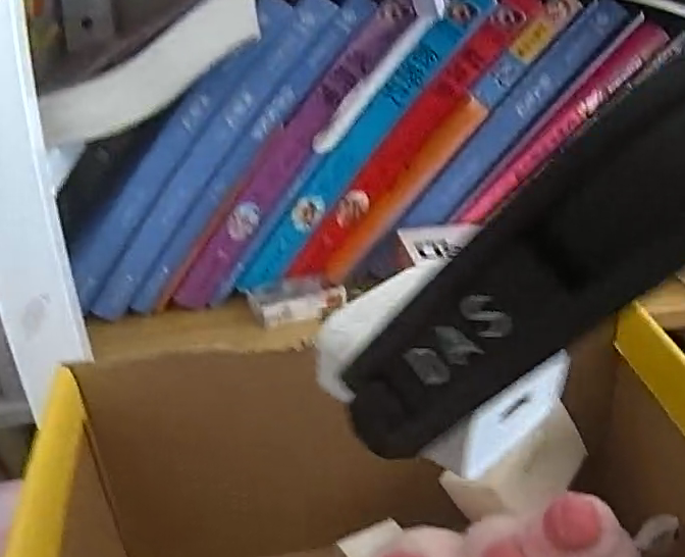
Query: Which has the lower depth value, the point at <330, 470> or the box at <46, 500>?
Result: the box at <46, 500>
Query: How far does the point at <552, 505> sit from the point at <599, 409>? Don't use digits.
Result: nine centimetres
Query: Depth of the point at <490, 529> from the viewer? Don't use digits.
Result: twenty-five centimetres
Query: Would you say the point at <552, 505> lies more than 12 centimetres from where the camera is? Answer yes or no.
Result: yes
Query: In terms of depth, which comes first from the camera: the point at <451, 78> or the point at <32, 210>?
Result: the point at <32, 210>
